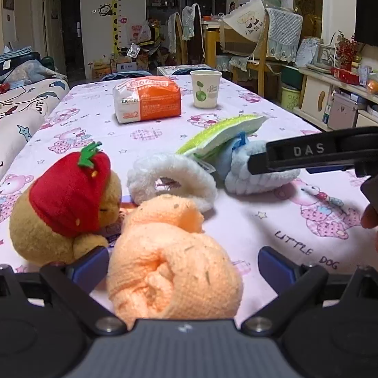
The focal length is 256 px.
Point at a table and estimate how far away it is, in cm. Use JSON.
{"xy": [288, 223], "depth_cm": 22.2}
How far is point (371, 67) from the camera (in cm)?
106.9
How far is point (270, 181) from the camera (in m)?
0.235
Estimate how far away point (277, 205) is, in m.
0.243
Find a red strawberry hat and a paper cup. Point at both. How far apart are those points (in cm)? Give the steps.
Red strawberry hat: pixel (66, 203), depth ≈ 14.4 cm
Paper cup: pixel (205, 89), depth ≈ 48.5 cm
Difference in the image plane ≈ 23.9 cm
Depth difference = 48.5 - 14.4 = 34.1 cm
Straight-line distance = sqrt(difference in the image plane^2 + depth difference^2) = sqrt(23.9^2 + 34.1^2) = 41.6 cm
